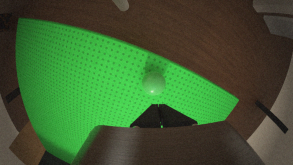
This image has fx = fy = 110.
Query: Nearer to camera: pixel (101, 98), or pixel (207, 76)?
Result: pixel (101, 98)
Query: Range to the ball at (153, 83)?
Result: 16.3 centimetres
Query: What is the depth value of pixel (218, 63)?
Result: 98.1 centimetres
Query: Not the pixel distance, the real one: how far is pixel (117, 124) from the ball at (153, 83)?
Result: 16.3 centimetres
